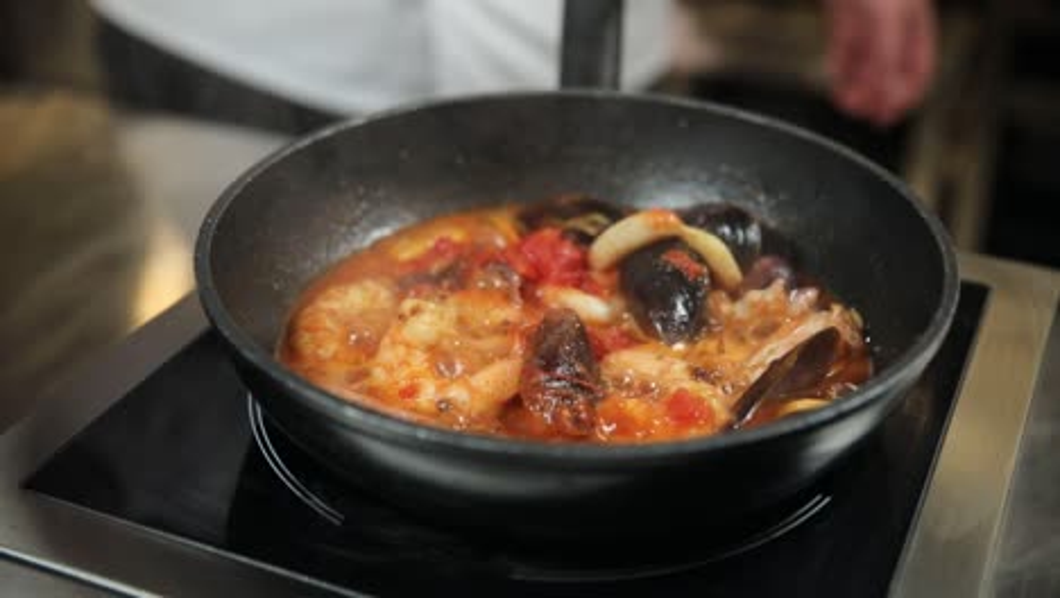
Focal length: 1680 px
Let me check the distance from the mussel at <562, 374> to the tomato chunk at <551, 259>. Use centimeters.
10.9 cm.
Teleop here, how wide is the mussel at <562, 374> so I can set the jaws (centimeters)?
2.9 cm.
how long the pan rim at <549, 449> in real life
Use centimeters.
24.0 cm.
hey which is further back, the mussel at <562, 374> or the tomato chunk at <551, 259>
The tomato chunk.
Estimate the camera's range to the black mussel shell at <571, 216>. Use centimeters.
74.0 cm.
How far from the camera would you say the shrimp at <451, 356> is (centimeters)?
65.3 cm.
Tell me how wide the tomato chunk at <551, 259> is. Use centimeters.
3.3 cm.
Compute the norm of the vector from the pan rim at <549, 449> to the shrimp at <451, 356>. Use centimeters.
13.8 cm.
